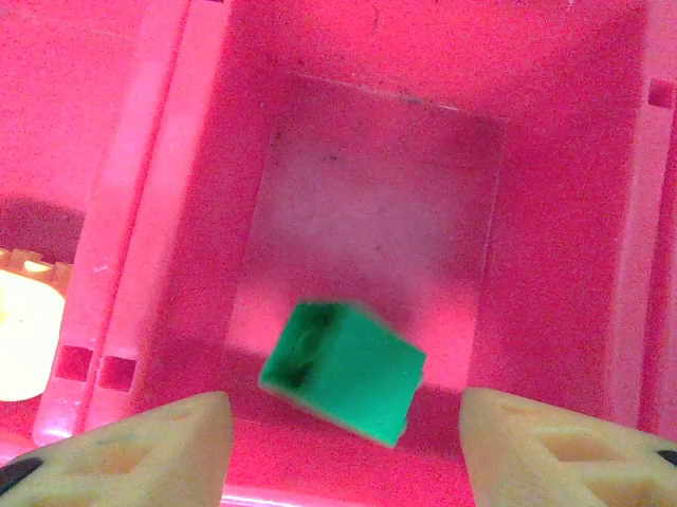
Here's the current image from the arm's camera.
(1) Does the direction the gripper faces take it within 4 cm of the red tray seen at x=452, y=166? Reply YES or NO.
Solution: NO.
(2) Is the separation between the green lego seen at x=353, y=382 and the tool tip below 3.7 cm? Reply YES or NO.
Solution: YES.
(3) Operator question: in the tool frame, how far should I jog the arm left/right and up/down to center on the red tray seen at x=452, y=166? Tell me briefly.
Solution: Move 4.6 cm right and 3.2 cm up.
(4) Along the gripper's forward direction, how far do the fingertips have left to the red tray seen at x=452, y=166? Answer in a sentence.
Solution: Along the tool axis, the red tray seen at x=452, y=166 sits beyond the tool tip by 10.3 cm.
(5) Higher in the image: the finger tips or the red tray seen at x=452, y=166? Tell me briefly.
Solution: In the image, the red tray seen at x=452, y=166 appears higher than the finger tips.
